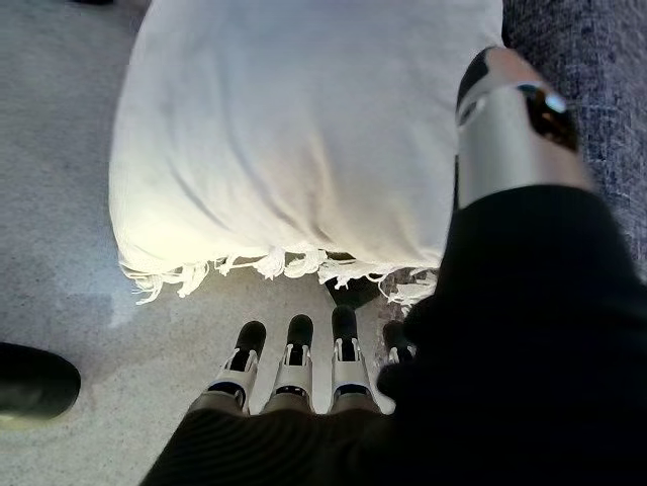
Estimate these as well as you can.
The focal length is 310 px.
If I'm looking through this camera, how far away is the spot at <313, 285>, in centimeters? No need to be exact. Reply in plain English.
Along the camera's viewing axis, the spot at <313, 285> is 44 centimeters out.

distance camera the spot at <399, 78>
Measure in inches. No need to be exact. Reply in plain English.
The distance from the camera to the spot at <399, 78> is 5 inches.

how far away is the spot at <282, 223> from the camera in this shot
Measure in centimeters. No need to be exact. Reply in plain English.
The spot at <282, 223> lies at roughly 20 centimeters from the camera.

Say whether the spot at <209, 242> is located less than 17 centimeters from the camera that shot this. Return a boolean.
False

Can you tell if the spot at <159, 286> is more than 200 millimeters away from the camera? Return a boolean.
True

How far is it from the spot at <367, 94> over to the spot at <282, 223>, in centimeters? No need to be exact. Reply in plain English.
The 3D distance between the spot at <367, 94> and the spot at <282, 223> comes to 9 centimeters.

